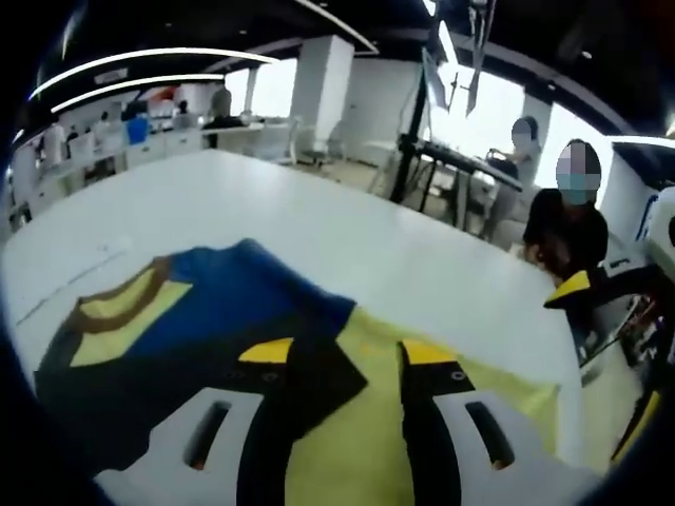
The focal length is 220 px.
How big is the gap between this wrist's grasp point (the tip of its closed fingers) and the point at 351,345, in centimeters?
4.2

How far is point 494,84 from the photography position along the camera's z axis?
2.58m

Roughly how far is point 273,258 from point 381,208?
0.26 m

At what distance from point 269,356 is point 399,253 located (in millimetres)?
228

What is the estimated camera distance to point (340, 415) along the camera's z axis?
110 millimetres

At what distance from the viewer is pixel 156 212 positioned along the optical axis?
272 millimetres

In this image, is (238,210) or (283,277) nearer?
(283,277)

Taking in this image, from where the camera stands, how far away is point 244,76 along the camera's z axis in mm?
4297

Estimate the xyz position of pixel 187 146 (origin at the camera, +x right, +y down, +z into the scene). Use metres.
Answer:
(-1.496, -0.957, 1.554)

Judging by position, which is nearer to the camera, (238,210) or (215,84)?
(238,210)

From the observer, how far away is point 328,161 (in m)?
3.21

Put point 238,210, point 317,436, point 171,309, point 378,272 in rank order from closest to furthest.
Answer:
point 317,436 < point 171,309 < point 378,272 < point 238,210

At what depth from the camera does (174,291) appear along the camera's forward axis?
15.7cm

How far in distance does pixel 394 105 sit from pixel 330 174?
82.60 inches

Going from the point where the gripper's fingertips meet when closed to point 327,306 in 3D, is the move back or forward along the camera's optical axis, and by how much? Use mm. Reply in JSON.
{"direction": "forward", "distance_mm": 52}

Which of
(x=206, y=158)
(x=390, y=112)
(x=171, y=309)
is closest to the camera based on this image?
(x=171, y=309)

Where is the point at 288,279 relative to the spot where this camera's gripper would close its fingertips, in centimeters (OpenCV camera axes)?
(-4.8, -2.2, 6.7)

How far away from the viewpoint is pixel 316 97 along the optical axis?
3.34m

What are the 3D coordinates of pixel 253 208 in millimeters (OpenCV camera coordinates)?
(-147, -63, 331)

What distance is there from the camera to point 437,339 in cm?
17.5

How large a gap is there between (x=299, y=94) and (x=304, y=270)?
4471 millimetres

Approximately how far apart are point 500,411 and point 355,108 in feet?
16.90

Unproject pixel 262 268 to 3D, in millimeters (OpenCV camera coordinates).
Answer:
(-79, 19, 201)

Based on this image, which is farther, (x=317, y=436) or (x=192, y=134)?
(x=192, y=134)

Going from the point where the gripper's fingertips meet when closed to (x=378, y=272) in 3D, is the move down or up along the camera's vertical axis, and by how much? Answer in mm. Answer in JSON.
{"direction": "up", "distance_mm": 23}

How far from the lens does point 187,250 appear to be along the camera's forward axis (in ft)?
0.68

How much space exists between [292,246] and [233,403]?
217 millimetres
